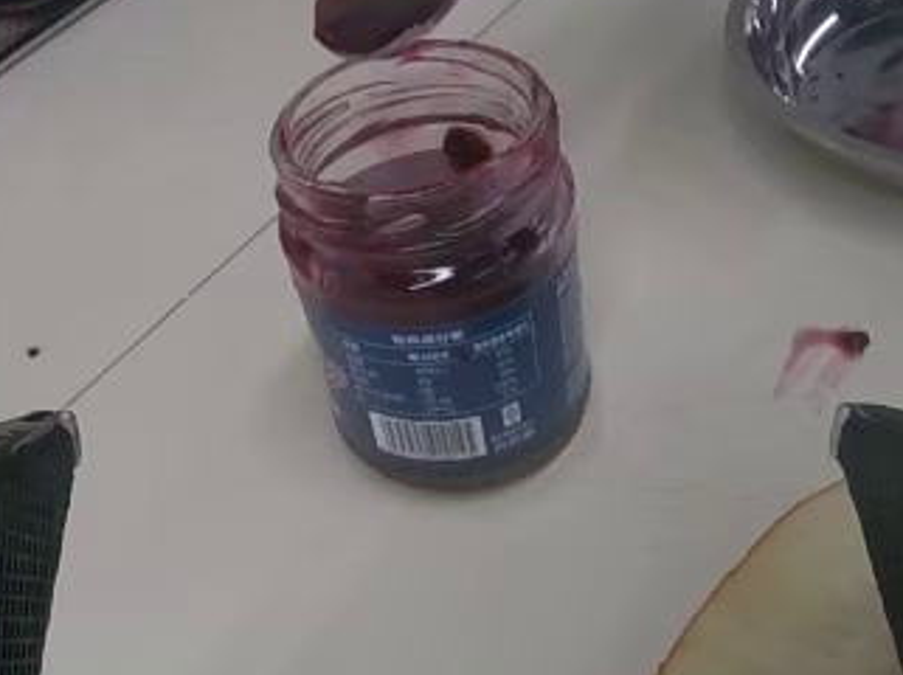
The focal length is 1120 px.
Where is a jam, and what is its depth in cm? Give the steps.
Pixel: (471, 133)
Endpoints: (412, 47), (450, 484)
Apparent size = √((450 - 412)² + (484 - 47)²) = 439 px
Physical size ≈ 8.8 cm
Distance = focal length · physical size / apparent size = 1120 · 8.8 / 439 = 22.5 cm
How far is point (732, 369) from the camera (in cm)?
24.9
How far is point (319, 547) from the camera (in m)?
0.237
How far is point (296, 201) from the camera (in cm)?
19.8
